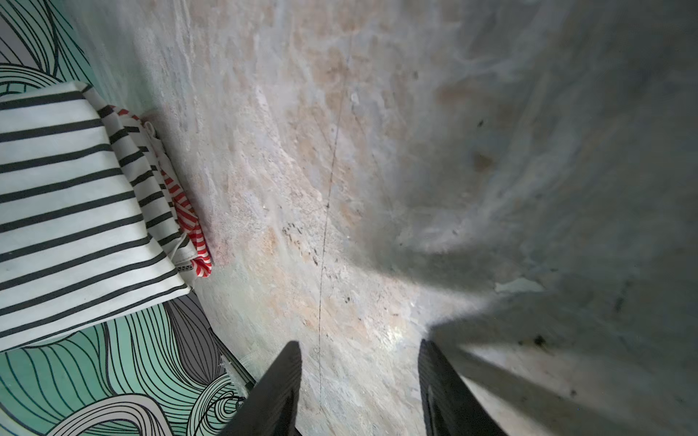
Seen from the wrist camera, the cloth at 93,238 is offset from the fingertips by 0.218 m left.
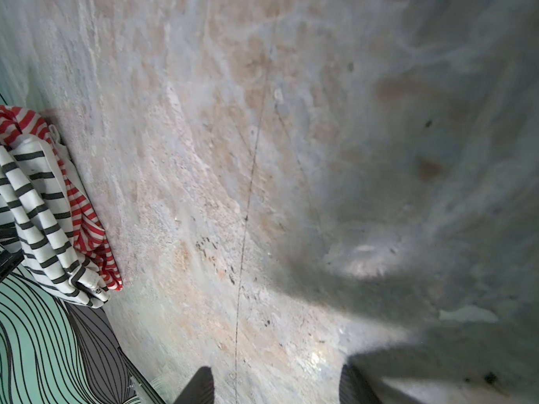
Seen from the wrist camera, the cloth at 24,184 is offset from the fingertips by 0.213 m left.
